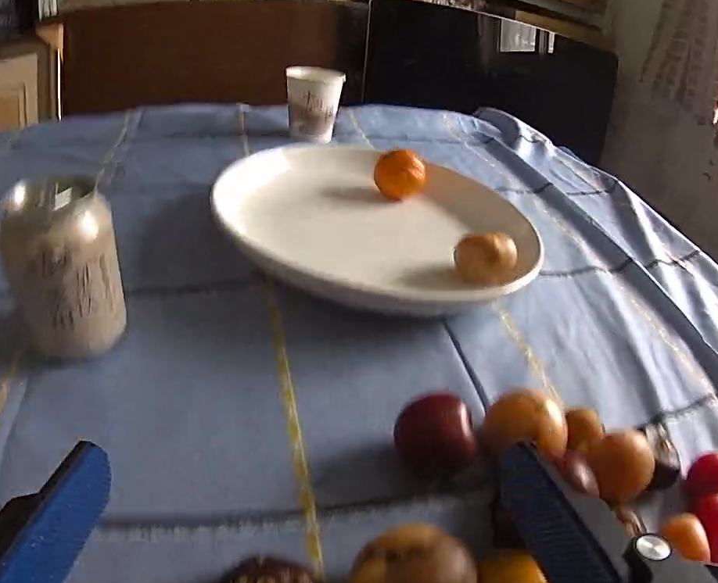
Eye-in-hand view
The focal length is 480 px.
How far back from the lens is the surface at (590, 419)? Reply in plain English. Its depth is about 23 cm.
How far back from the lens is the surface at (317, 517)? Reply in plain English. Maybe 19 cm.
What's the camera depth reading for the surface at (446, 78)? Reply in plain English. It's roughly 135 cm from the lens.
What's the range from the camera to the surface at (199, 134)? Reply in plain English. Approximately 56 cm.
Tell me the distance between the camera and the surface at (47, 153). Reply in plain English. Approximately 47 cm.
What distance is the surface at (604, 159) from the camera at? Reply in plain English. Depth: 170 cm.
